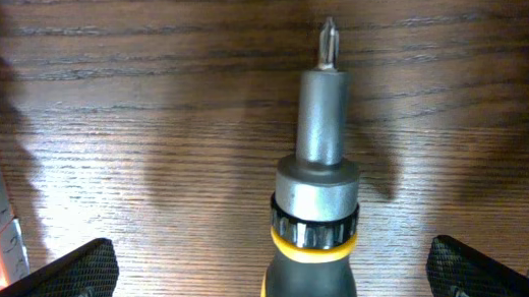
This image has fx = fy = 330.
Input: Estimate the distance from the fingertips to the screwdriver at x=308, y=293. Measure in mm.
Output: Approx. 15 millimeters.
